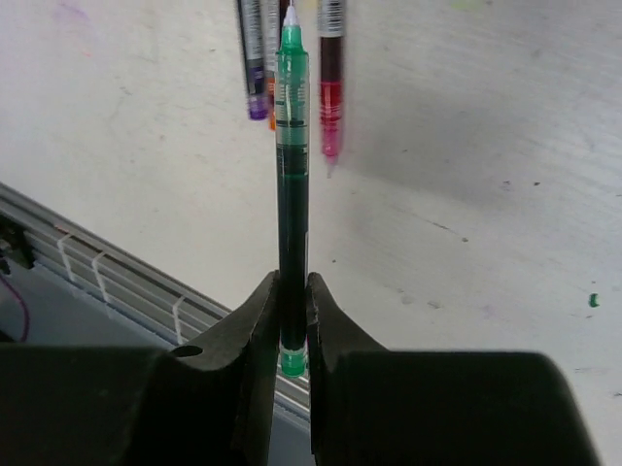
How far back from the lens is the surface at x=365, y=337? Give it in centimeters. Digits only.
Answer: 8.4
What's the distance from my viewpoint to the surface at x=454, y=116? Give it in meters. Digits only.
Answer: 0.154
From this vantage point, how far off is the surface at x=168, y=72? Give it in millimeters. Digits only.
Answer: 204
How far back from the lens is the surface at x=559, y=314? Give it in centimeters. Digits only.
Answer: 18.3
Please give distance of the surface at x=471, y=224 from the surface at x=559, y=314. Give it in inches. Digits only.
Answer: 2.5
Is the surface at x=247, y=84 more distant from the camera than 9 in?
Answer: no
